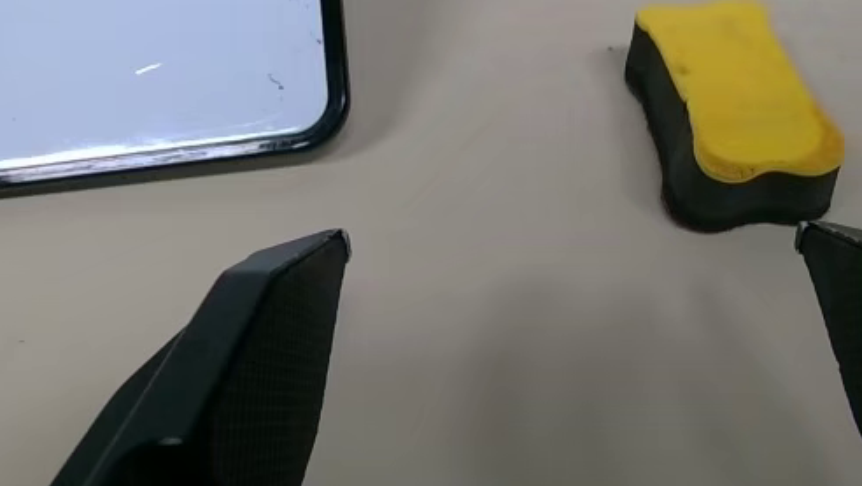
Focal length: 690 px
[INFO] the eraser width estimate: 38 mm
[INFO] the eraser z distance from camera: 157 mm
